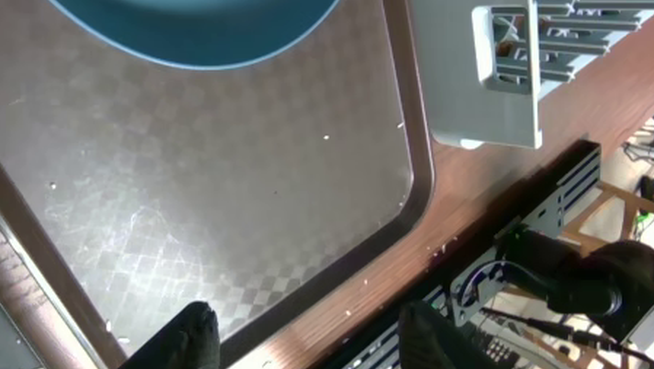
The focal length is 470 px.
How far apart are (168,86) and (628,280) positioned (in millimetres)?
405

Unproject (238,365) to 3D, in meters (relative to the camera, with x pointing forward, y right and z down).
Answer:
(0.363, -0.068, 0.136)

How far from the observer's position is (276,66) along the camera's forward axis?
1.027ft

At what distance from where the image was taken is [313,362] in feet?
1.43

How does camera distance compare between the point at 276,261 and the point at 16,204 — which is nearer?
the point at 16,204

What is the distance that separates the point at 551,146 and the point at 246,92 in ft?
1.36

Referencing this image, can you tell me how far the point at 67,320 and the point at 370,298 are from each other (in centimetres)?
26.6

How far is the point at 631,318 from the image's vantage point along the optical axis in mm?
419

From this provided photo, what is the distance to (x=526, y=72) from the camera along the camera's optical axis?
335 mm

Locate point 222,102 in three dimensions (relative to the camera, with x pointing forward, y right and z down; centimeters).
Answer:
(29.8, -6.7, -5.2)

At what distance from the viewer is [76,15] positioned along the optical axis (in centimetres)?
19.3

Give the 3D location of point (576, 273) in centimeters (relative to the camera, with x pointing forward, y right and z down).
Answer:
(45.6, 23.2, 8.2)

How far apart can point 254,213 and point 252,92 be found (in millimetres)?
87

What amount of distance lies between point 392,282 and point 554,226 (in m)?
0.24

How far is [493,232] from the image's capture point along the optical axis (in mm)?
522

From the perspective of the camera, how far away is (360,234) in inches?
16.33

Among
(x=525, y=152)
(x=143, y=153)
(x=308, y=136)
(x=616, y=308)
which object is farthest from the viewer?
(x=525, y=152)

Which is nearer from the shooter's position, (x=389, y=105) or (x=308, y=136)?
(x=308, y=136)

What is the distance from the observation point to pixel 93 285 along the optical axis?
28.5 centimetres

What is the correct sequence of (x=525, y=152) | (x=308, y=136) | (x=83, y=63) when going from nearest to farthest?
(x=83, y=63)
(x=308, y=136)
(x=525, y=152)

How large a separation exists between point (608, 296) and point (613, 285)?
12 mm

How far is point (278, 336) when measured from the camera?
39.8 centimetres

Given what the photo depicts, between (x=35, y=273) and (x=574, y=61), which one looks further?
(x=574, y=61)
